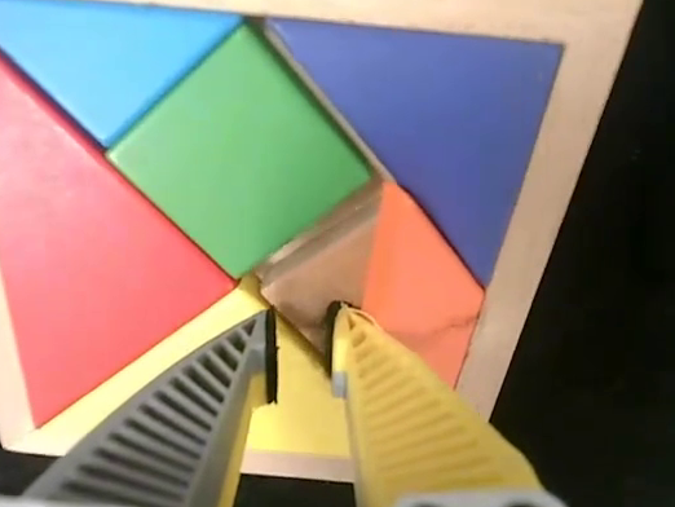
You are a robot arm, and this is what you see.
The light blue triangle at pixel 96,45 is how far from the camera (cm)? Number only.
9.8
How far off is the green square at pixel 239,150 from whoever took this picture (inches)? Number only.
4.2
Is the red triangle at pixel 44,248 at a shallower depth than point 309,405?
Yes
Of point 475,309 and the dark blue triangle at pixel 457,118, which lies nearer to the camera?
dark blue triangle at pixel 457,118
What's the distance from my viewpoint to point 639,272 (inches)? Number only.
4.8
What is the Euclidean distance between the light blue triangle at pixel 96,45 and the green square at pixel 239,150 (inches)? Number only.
1.2
